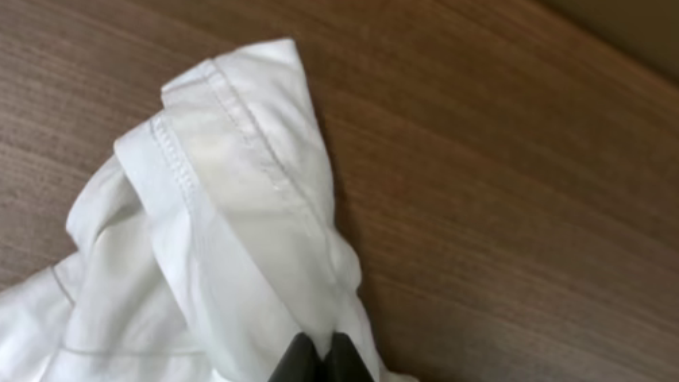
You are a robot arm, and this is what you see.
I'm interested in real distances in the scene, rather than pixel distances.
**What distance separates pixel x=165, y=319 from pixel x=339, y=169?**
Roughly 3.7 in.

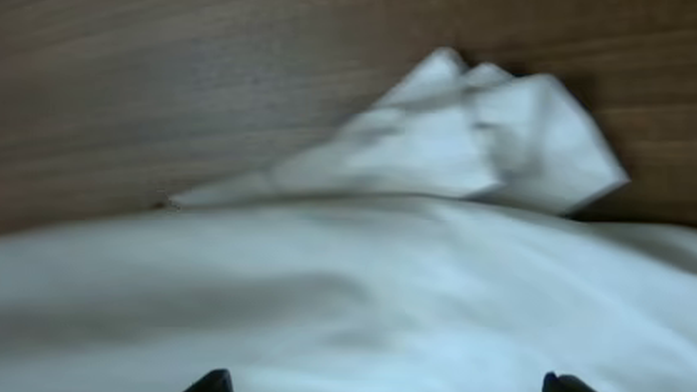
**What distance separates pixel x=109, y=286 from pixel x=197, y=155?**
Roughly 4.3 in.

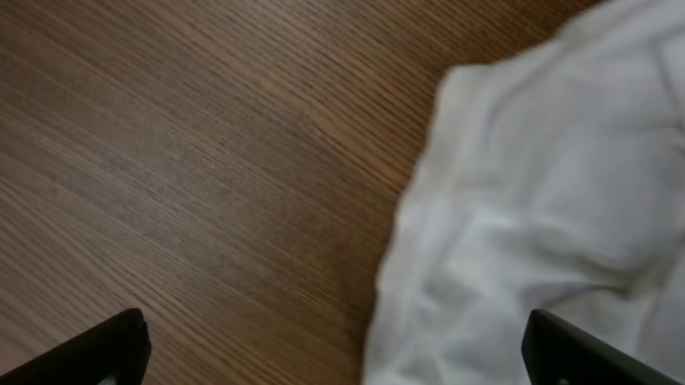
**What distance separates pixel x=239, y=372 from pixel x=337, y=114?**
Roughly 6.2 in.

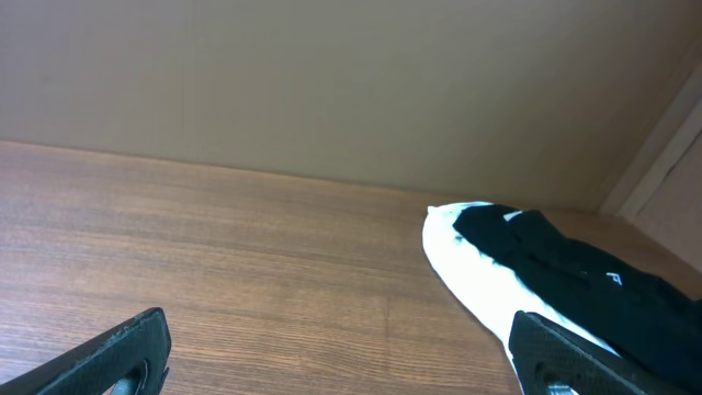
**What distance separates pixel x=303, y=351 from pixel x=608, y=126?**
Roughly 23.5 in.

